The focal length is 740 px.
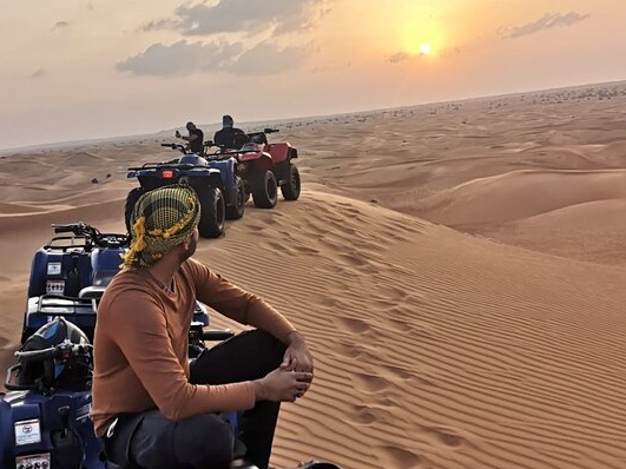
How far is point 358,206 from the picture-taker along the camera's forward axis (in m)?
14.6

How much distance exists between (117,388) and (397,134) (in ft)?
185

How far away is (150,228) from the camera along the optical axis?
2557 mm

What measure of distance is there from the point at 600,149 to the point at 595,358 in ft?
80.4

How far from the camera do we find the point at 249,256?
9.80 meters

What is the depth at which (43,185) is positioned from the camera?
34.2 m

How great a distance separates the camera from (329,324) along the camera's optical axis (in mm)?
7438

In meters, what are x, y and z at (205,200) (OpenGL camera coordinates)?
(-1.44, 0.45, -9.94)

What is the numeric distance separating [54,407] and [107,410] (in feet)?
2.84

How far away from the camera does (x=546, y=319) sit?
8.20 meters

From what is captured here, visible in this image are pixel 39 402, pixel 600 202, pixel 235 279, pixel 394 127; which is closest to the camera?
pixel 39 402

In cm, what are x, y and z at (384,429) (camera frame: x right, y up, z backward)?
(50, -137, -519)

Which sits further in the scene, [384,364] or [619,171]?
[619,171]

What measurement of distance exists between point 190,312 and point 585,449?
133 inches

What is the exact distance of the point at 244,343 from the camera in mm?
2953

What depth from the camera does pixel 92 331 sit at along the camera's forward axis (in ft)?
14.1

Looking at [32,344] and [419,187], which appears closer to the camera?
[32,344]

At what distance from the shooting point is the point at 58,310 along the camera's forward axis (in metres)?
4.28

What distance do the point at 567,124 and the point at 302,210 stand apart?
134 feet

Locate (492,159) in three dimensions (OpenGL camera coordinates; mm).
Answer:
(7149, 2987, -29516)

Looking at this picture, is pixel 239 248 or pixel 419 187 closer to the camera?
pixel 239 248

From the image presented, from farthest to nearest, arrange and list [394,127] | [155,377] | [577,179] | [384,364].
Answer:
[394,127] > [577,179] > [384,364] > [155,377]

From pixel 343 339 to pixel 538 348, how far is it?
1900mm
